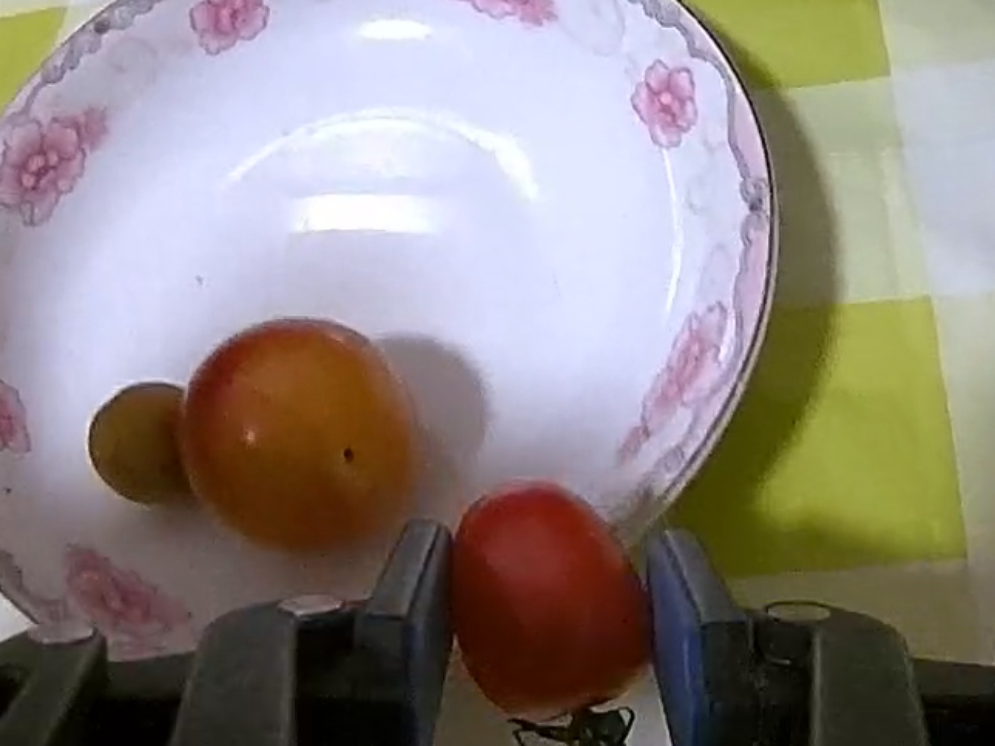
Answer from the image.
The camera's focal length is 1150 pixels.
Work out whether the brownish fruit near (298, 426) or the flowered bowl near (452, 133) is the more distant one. flowered bowl
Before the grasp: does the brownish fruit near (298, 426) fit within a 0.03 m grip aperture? no
